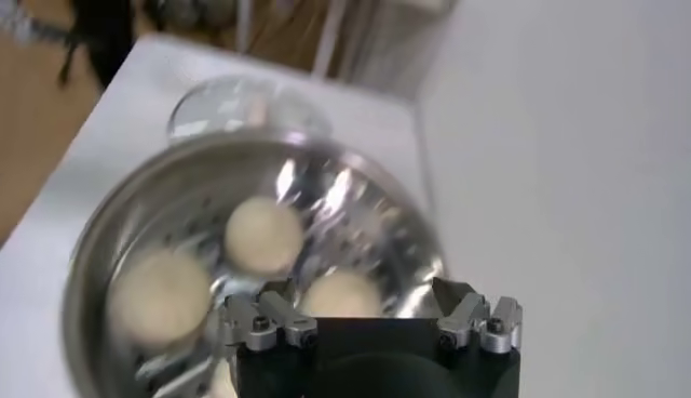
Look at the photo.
Can you tell how far the steamer @ (108,228) is from the camera? (in centimetres) Format: JSON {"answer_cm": 27.3}
Width of the baozi @ (262,234) please. (in centimetres) Format: JSON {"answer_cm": 7.6}
How far from the camera would you say the baozi @ (262,234) is? (in centimetres) Format: JSON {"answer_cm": 33.2}
